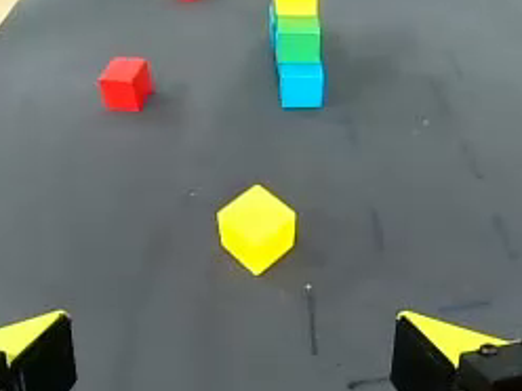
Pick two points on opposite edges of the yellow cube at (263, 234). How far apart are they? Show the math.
Physical size ≈ 4.0 cm
Edge pixels: (231, 202), (284, 254)
Size in the image = sqrt((284 - 231)^2 + (254 - 202)^2) = 74 px
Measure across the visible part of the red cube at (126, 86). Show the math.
Physical size ≈ 4.2 cm
Edge pixels: (126, 57), (126, 110)
Size in the image = 110 - 57 = 53 px
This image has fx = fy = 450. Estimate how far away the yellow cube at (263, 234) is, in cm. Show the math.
Depth = focal length * physical size / size in the image = 450 * 4.0 / 74 = 24.3 cm
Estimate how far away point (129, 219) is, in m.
0.27
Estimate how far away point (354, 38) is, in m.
0.39
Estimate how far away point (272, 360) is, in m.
0.20
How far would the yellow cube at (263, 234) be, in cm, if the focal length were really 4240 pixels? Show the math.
Depth = focal length * physical size / size in the image = 4240 * 4.0 / 74 = 229.2 cm
